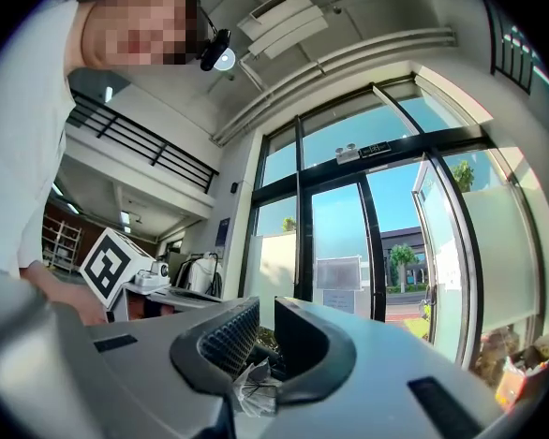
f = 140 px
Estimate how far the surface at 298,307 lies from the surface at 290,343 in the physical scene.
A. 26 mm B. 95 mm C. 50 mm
A
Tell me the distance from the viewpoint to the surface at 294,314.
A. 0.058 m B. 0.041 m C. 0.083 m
C
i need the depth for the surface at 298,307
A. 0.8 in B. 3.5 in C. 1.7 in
B
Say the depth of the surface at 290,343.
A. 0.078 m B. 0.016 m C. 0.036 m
A
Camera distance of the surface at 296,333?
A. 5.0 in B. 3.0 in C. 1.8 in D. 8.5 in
B
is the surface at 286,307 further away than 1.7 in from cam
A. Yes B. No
A
